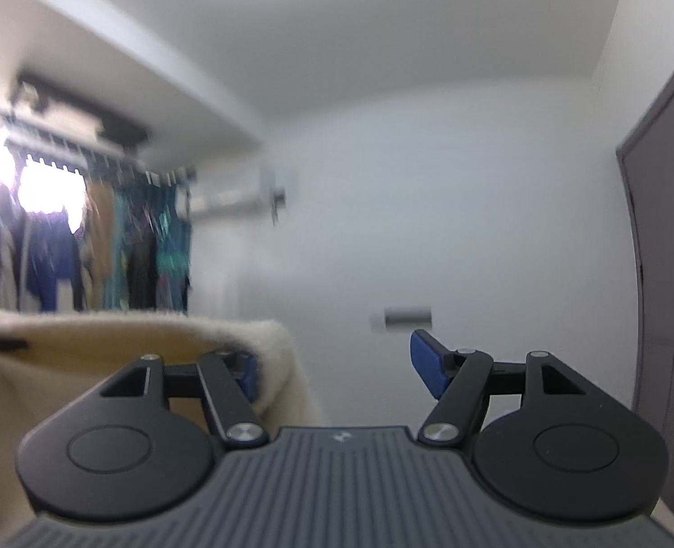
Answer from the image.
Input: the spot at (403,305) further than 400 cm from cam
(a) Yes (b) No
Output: (b)
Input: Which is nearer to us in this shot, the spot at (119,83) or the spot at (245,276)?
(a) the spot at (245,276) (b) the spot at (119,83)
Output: (b)
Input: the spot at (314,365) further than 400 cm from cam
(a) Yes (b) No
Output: (b)
